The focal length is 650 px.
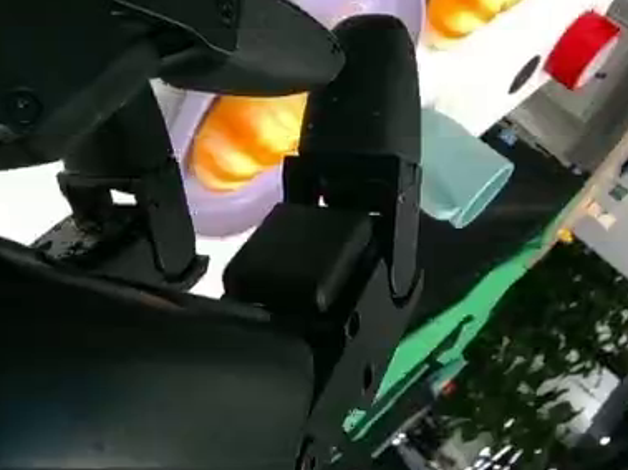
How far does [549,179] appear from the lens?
3.912 feet

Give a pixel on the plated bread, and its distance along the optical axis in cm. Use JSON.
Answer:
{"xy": [246, 131], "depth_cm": 33.5}

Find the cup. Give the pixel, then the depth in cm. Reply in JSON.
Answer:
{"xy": [459, 181], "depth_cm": 57.1}

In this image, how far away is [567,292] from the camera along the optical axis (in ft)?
13.315

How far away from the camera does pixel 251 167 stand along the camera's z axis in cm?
35.9

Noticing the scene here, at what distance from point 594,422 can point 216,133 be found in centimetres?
479.3

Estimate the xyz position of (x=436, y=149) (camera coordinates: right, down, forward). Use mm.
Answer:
(111, -78, 582)

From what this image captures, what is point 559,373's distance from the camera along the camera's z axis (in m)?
4.124

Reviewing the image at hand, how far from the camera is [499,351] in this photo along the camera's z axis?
4.232 meters

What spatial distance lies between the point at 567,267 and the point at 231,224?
13.086 ft

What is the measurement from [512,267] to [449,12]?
0.855 metres

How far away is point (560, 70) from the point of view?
793 mm

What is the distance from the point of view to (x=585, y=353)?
13.381 ft

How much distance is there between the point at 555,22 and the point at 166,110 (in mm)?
546

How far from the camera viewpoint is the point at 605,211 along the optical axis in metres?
2.589

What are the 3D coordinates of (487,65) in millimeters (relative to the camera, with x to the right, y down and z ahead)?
(176, -172, 644)
